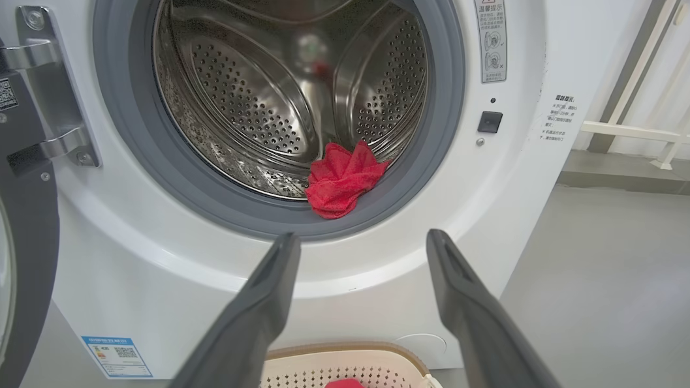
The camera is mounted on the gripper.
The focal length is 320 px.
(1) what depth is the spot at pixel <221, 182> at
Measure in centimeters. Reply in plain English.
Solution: Measured from the camera, the spot at pixel <221, 182> is 41.4 centimeters away.
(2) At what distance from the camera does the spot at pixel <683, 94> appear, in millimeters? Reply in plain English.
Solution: In camera coordinates, the spot at pixel <683, 94> has a depth of 1271 millimeters.
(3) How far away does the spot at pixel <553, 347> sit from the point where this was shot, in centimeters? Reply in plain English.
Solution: The distance from the camera to the spot at pixel <553, 347> is 61.8 centimeters.
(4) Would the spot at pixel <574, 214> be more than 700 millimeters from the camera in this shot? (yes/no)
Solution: Yes
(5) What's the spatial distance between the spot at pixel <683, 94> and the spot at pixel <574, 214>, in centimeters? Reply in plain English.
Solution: The spot at pixel <683, 94> and the spot at pixel <574, 214> are 89.6 centimeters apart.
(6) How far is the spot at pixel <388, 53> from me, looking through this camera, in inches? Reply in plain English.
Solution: Looking through the camera, the spot at pixel <388, 53> is about 24.2 inches away.
